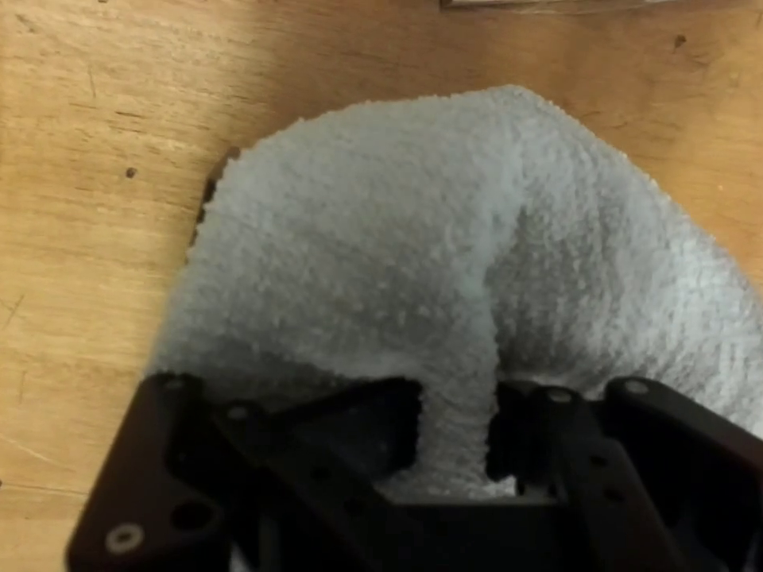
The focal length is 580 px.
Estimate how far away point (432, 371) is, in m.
0.12
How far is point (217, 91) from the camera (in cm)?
24.7
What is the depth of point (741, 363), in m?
0.13
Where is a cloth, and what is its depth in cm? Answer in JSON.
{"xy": [443, 247], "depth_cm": 11.9}
